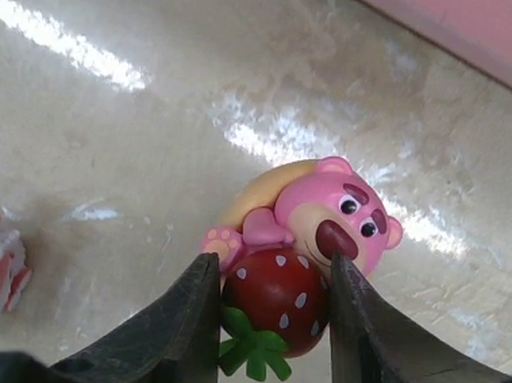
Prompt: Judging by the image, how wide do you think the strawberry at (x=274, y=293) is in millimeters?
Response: 19 mm

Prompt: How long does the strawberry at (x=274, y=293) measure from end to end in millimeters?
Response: 30 mm

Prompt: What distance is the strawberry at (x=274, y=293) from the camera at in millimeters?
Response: 132 mm

